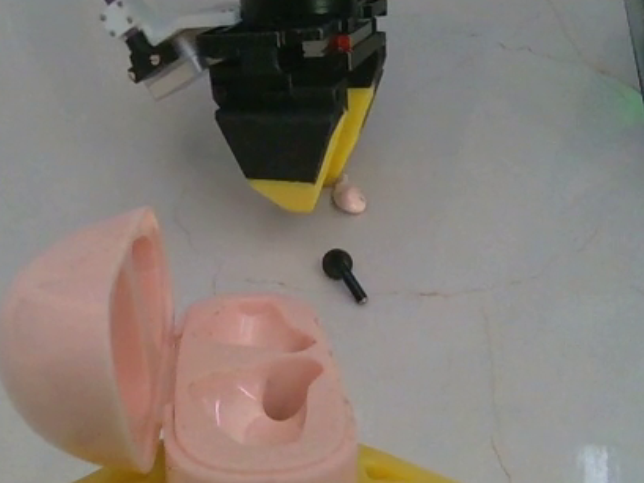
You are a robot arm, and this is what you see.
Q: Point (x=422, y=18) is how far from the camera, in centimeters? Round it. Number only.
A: 50
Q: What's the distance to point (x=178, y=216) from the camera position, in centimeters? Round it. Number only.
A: 35
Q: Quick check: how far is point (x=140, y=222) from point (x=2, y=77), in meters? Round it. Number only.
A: 0.44
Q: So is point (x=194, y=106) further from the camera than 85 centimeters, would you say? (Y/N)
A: N
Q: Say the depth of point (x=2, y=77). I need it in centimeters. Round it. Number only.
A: 44
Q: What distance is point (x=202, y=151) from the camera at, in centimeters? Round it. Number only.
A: 39
